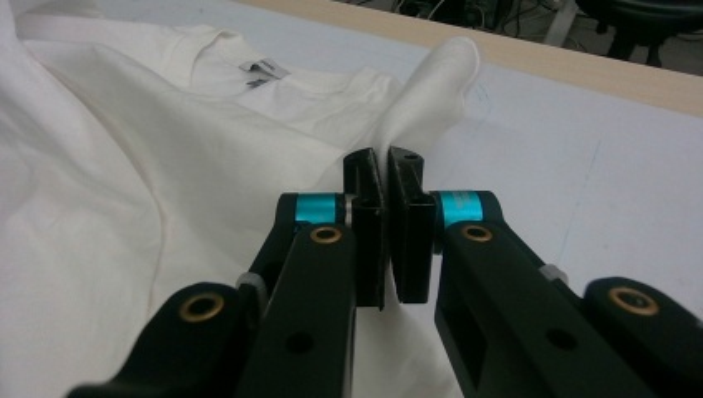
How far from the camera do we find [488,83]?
0.903 ft

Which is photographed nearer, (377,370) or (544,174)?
(377,370)

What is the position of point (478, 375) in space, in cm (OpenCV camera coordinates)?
(2.4, 3.3, 6.7)

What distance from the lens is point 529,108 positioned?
254mm

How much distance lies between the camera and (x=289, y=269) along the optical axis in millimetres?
65

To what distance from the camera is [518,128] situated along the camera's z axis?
0.798 ft

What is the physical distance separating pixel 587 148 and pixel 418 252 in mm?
198

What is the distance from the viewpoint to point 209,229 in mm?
212

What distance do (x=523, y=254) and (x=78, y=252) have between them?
0.824 ft

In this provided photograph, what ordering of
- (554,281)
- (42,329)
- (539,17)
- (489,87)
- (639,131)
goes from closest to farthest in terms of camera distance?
1. (554,281)
2. (42,329)
3. (639,131)
4. (489,87)
5. (539,17)

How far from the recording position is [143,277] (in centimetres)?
20.3

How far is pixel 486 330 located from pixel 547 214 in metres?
0.167

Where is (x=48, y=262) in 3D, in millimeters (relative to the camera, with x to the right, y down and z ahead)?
(-184, 39, 217)

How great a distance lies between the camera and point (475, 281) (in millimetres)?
64

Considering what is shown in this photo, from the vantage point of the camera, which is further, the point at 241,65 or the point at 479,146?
the point at 241,65

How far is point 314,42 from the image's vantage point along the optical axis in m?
0.341

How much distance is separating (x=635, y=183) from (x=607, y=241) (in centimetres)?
4.9
